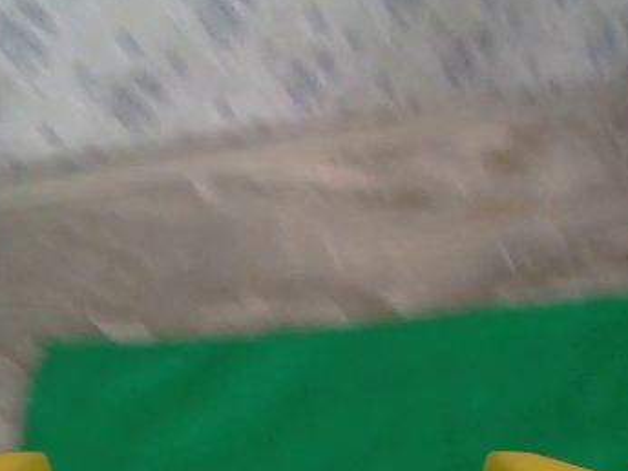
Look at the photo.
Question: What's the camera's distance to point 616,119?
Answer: It's roughly 53.6 cm from the lens.

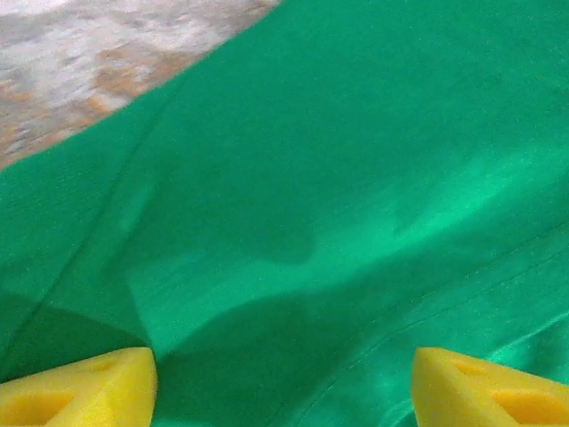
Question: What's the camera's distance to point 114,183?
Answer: It's roughly 9.1 cm from the lens.

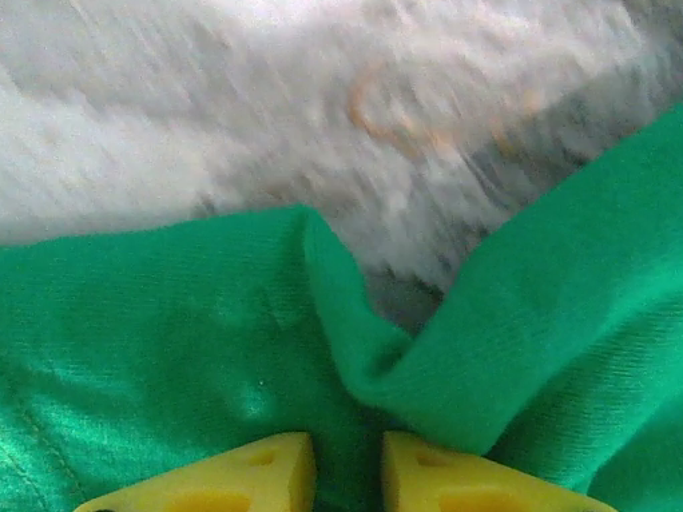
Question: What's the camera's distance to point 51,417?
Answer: It's roughly 8.2 cm from the lens.

